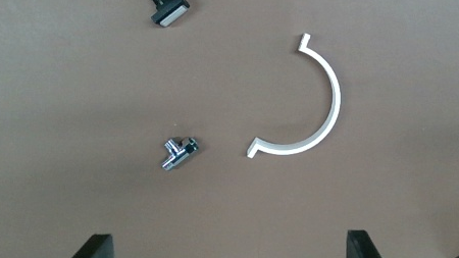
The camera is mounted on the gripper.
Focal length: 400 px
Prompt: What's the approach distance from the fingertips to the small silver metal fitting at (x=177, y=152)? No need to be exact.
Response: 401 mm

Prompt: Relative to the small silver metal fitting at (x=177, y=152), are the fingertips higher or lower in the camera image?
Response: Lower

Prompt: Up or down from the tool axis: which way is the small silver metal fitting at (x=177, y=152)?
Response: Down

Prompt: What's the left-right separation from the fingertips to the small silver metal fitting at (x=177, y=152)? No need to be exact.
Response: Left 104 mm

